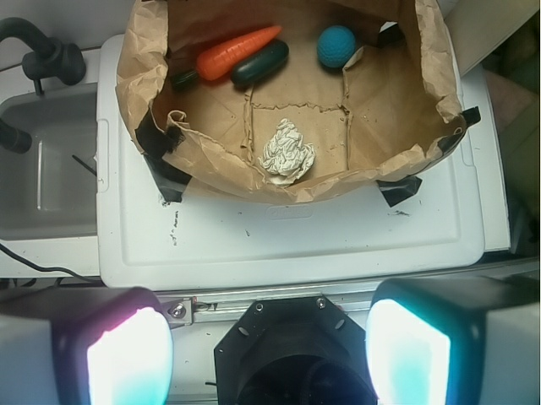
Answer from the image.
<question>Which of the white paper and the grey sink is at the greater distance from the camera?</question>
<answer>The grey sink.</answer>
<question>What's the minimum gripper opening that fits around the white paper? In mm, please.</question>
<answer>49 mm.</answer>
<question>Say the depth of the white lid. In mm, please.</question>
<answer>286 mm.</answer>
